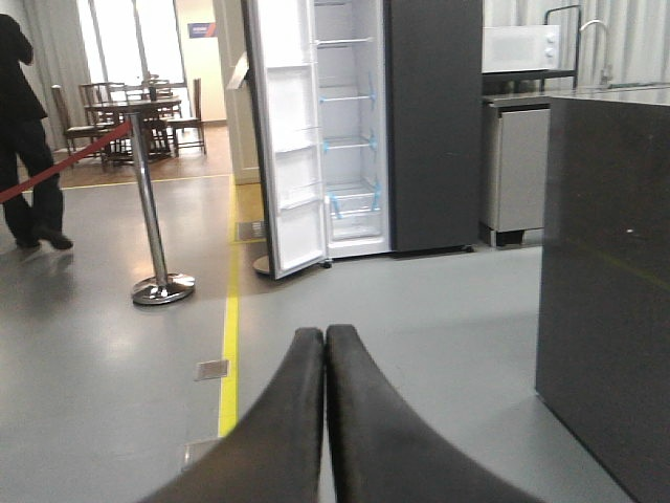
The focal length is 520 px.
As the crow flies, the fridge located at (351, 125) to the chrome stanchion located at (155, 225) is 4.1 feet.
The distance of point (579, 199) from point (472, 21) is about 5.0 feet.
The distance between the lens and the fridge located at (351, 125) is 9.9 feet.
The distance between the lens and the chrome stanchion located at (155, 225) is 7.9 feet.
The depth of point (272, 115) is 7.4 feet.
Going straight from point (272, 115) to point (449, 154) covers 3.1 feet.
